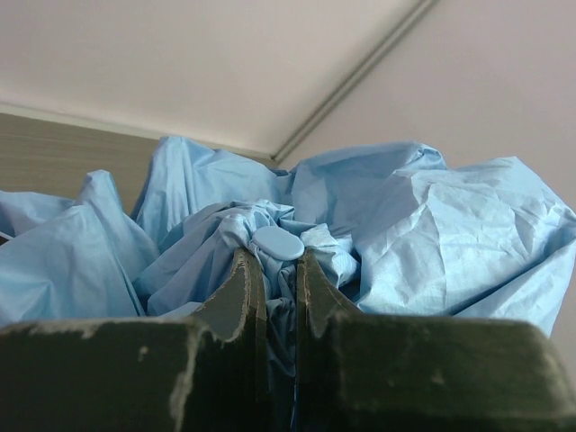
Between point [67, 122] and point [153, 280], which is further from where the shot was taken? point [67, 122]
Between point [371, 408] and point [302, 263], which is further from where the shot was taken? point [302, 263]
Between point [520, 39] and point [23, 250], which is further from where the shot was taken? point [520, 39]
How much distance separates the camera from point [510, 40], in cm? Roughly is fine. 64 centimetres
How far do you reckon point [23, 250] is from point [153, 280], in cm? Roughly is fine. 7 centimetres
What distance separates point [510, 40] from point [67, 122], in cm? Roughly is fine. 79 centimetres
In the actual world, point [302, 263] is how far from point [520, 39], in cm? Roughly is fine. 74 centimetres
